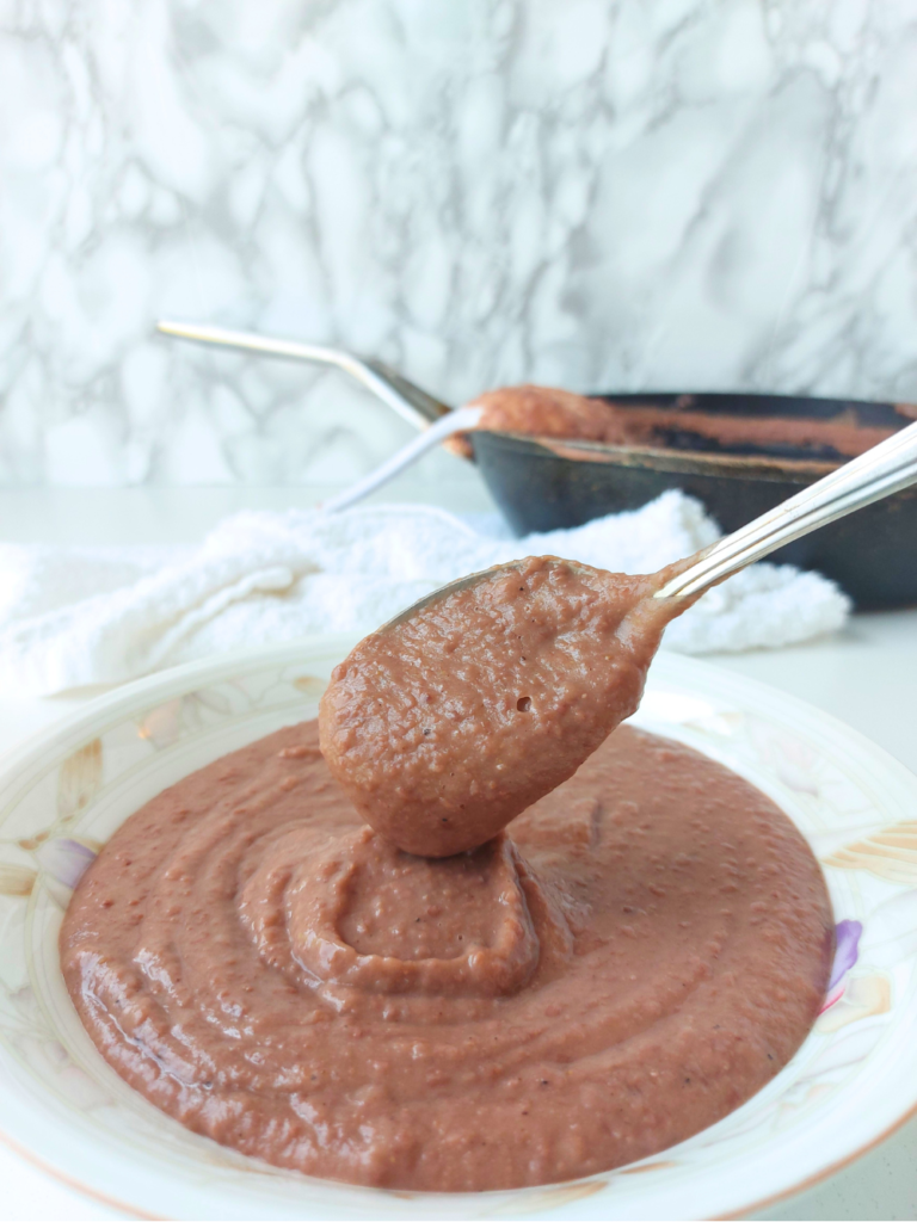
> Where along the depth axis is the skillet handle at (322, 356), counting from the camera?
I'd estimate 65.3 centimetres.
